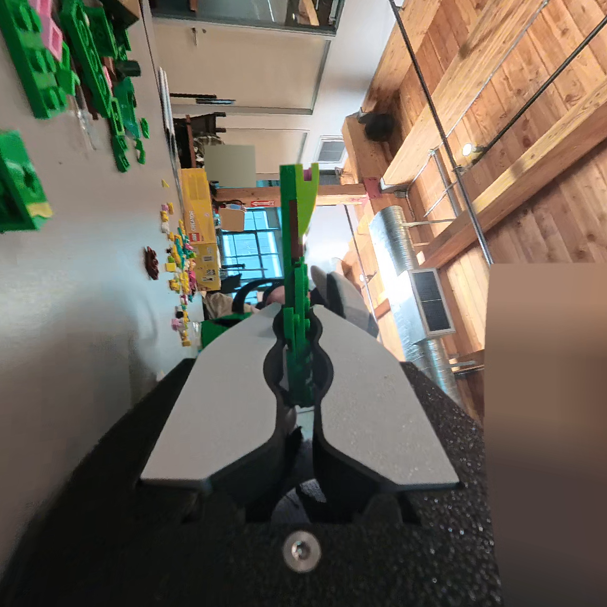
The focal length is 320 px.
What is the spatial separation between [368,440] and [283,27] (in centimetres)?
465.3

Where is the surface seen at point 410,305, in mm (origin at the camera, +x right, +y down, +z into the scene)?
(1034, 49, 3129)

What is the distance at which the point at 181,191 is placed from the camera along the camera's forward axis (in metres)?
0.65

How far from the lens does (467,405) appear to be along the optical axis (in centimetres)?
360.4

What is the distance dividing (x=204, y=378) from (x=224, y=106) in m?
5.08

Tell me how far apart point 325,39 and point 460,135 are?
1900 millimetres

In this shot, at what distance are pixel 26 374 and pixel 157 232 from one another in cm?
23.7

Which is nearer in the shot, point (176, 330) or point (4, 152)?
point (4, 152)

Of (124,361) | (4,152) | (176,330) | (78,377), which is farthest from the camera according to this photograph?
(176,330)

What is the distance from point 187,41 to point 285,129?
156.8cm

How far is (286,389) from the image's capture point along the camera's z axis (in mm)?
127

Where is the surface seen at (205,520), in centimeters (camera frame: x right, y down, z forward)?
(-1.7, 3.9, 5.3)

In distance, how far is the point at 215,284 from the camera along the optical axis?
2.910ft

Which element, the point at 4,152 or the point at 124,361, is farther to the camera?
the point at 124,361

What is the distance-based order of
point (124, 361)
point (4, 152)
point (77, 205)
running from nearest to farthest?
point (4, 152) < point (77, 205) < point (124, 361)

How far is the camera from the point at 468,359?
3.27 metres

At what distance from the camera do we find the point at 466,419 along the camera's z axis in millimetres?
75

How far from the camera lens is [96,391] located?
0.10 m

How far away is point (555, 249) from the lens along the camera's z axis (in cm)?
266.4

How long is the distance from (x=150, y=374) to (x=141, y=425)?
115mm

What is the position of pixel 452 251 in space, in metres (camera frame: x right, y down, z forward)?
(1.610, -0.530, 3.559)

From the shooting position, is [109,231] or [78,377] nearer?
[78,377]

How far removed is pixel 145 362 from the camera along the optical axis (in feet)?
0.55
